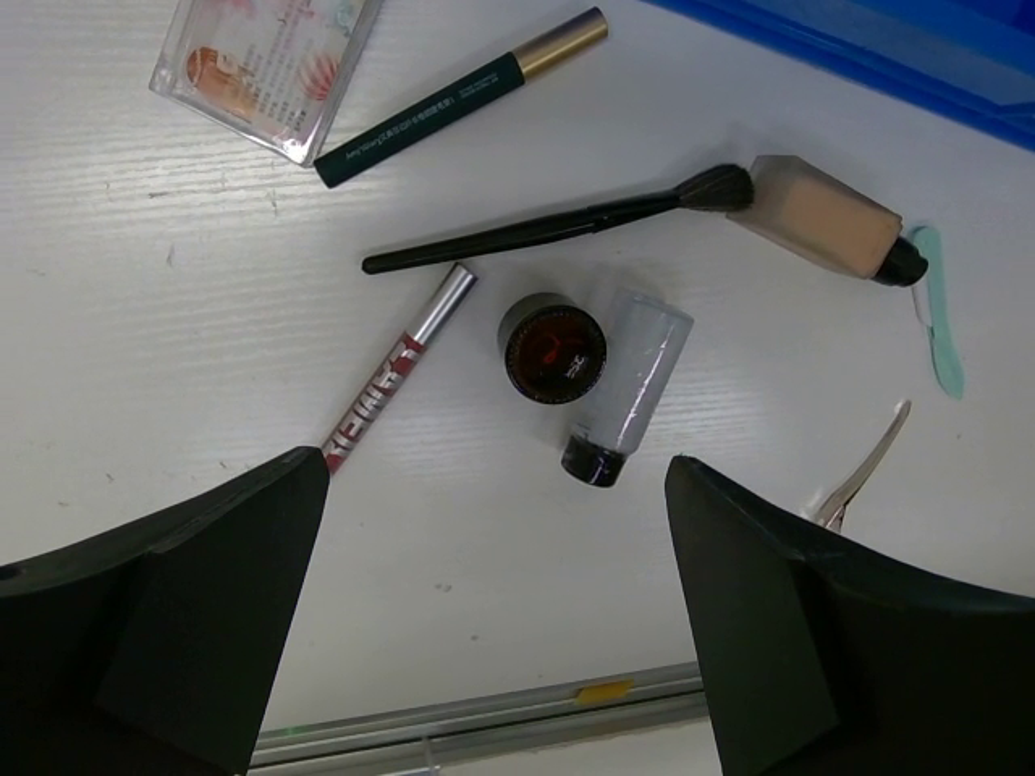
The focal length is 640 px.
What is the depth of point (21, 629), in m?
0.060
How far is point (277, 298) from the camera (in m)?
0.281
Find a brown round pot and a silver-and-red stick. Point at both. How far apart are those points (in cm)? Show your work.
Brown round pot: pixel (553, 348), depth ≈ 27.7 cm
Silver-and-red stick: pixel (397, 369), depth ≈ 28.9 cm
Offset in the image plane ≈ 7.1 cm
Depth offset = 28.9 - 27.7 = 1.2 cm
Total distance = sqrt(offset in the image plane^2 + depth offset^2) = sqrt(7.1^2 + 1.2^2) = 7.2 cm
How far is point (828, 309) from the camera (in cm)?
32.6
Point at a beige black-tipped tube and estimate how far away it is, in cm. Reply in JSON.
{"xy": [822, 222], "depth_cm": 27.9}
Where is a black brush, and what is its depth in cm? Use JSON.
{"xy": [558, 222], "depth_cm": 28.0}
